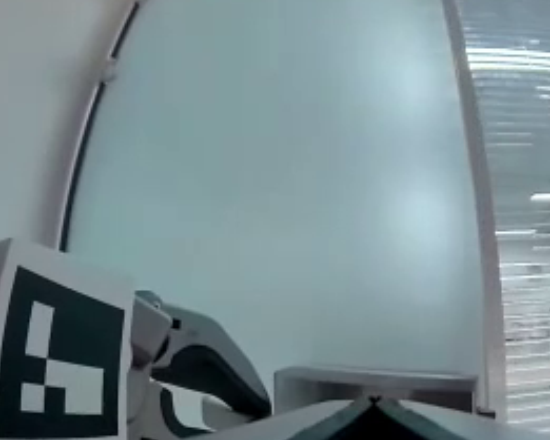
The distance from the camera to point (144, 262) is 68.2 cm.
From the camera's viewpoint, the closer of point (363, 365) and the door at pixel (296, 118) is point (363, 365).
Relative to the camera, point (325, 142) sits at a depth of 61.0 cm.
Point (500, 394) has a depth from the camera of 35.7 cm.
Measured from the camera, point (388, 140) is 56.6 cm away.
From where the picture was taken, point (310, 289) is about 54.5 cm away.
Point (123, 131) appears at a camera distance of 81.1 cm.
